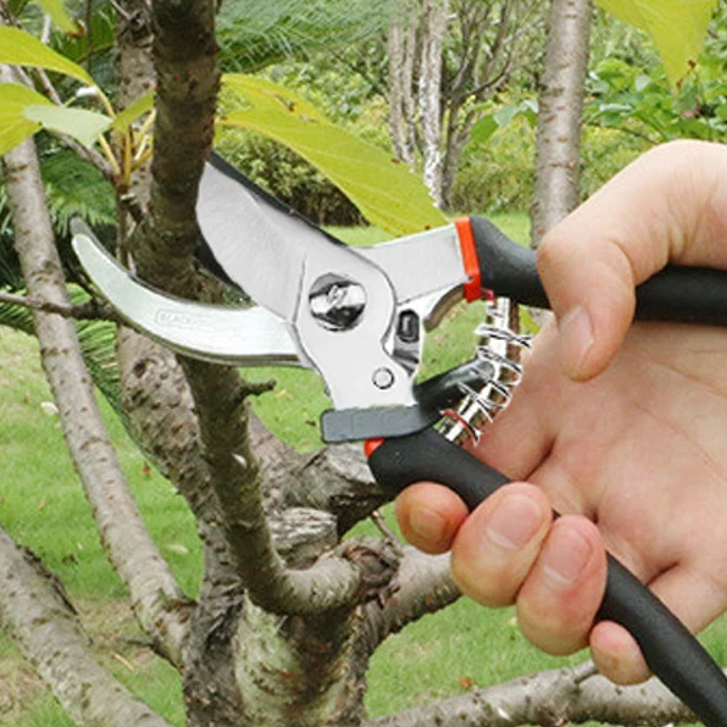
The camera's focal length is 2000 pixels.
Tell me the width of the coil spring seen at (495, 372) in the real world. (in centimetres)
1.1 centimetres

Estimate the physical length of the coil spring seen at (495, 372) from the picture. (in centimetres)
3.6 centimetres

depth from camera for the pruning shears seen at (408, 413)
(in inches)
18.5 inches

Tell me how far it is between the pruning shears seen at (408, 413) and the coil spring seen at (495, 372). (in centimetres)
2.3 centimetres

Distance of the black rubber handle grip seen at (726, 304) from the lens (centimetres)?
50.1 centimetres

